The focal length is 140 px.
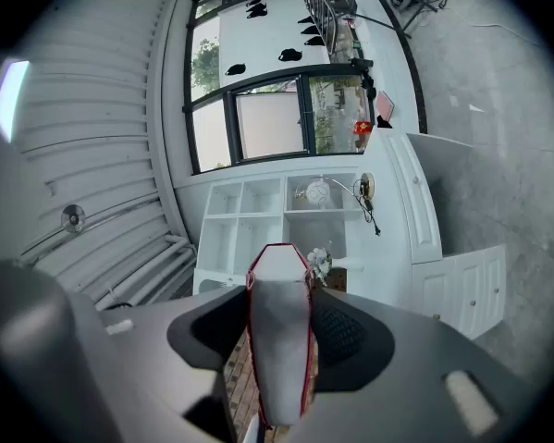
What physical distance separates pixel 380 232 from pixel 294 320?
65.6cm

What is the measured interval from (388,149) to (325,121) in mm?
1820

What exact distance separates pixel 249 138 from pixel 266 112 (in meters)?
0.378

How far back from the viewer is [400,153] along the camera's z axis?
444 millimetres

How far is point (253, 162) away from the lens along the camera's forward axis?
4.746 feet

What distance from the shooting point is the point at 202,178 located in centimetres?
138.5

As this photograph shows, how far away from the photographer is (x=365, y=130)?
1.096m

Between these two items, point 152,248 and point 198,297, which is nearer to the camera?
point 198,297

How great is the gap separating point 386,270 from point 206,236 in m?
1.190

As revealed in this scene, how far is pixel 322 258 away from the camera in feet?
2.654

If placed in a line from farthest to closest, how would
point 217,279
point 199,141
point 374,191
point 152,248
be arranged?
1. point 199,141
2. point 152,248
3. point 217,279
4. point 374,191

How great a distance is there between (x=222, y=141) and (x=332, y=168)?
1.447 meters

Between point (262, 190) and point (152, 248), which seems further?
point (152, 248)

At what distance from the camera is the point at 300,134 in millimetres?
1447

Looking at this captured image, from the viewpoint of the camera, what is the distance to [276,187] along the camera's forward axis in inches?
43.67

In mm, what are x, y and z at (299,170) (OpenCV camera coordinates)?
(174, -402, 1061)

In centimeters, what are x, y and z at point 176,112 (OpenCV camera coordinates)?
(-132.3, -141.3, 132.1)

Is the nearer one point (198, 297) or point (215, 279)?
point (198, 297)

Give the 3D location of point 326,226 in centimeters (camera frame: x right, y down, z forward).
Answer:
(49.5, 4.7, 136.6)

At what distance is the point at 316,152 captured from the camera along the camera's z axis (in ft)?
4.223

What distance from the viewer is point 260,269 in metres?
0.102

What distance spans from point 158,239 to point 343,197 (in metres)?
2.214

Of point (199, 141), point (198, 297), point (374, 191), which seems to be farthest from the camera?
point (199, 141)
